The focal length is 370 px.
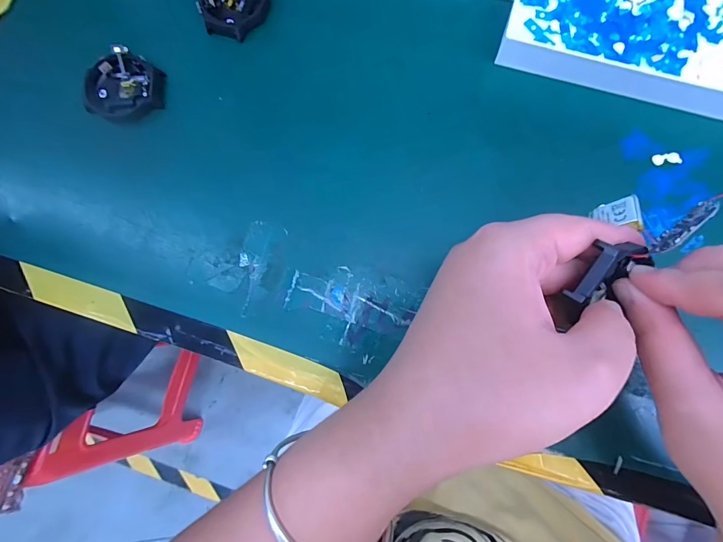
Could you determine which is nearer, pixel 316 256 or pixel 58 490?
pixel 316 256

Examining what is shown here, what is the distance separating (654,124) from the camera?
9.58 inches

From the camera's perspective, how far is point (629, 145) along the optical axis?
24.7 cm

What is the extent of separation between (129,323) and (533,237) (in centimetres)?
24.6

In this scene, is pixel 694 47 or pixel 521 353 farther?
pixel 694 47

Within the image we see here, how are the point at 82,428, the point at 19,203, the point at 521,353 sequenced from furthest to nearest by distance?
the point at 82,428 > the point at 19,203 > the point at 521,353

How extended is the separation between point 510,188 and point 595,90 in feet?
0.26

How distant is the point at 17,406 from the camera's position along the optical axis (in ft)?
1.40

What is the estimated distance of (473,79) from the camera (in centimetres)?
26.1

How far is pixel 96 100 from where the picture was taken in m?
0.27

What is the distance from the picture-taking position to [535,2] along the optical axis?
0.26 metres

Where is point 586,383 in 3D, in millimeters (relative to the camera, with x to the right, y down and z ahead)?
(69, 34, 114)

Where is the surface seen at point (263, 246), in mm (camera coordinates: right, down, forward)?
(-66, -17, 250)

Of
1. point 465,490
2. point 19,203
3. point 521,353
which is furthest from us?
point 465,490

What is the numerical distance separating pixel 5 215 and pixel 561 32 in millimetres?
409

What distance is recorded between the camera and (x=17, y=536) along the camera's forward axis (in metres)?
0.96

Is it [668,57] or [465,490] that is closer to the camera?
[668,57]

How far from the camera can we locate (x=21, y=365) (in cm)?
43.6

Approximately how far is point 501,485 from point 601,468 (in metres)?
0.13

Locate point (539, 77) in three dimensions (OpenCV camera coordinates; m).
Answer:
(0.118, -0.128, 0.247)

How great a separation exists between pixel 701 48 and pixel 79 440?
0.89m

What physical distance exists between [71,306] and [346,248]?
186 millimetres

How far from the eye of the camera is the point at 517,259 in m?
0.13
